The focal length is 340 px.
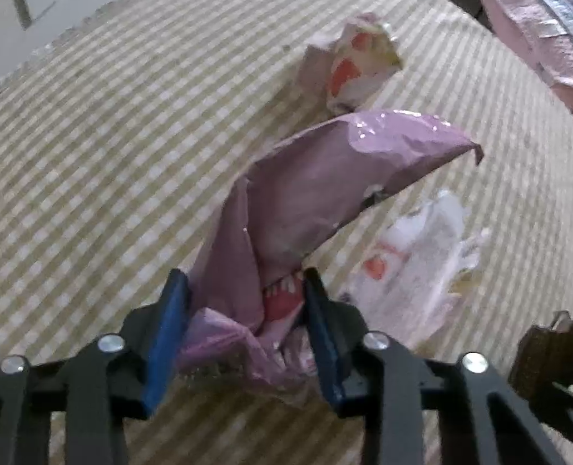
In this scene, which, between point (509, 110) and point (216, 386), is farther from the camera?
point (509, 110)

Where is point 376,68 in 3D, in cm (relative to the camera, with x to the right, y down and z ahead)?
(4.7, -8.0, 15.3)

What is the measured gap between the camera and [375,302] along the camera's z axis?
0.12 metres

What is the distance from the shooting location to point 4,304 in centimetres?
11.5

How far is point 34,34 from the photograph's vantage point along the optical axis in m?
0.35

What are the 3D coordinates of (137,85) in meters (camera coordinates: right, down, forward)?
(-0.081, -0.080, 0.163)

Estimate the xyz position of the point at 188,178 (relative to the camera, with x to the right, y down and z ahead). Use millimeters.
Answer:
(-45, -25, 154)

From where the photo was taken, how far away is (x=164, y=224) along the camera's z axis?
5.70 inches

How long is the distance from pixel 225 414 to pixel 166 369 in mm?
62

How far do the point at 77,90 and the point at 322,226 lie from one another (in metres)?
0.16

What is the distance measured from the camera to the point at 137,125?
6.14 inches

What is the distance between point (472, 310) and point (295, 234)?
124 millimetres

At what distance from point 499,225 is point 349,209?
14.3 cm

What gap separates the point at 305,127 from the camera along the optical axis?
17.7 centimetres

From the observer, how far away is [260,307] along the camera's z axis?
10.4 centimetres

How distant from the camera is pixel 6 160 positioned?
13.3 cm

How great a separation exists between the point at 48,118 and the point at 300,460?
21.2 centimetres

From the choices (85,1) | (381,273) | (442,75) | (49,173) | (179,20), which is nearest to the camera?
(381,273)

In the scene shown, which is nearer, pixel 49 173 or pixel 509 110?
pixel 49 173

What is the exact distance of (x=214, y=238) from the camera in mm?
109

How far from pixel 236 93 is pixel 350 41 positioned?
6.9cm

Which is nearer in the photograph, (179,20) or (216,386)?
(216,386)

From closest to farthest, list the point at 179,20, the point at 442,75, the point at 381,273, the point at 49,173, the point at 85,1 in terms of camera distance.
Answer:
1. the point at 381,273
2. the point at 49,173
3. the point at 179,20
4. the point at 442,75
5. the point at 85,1
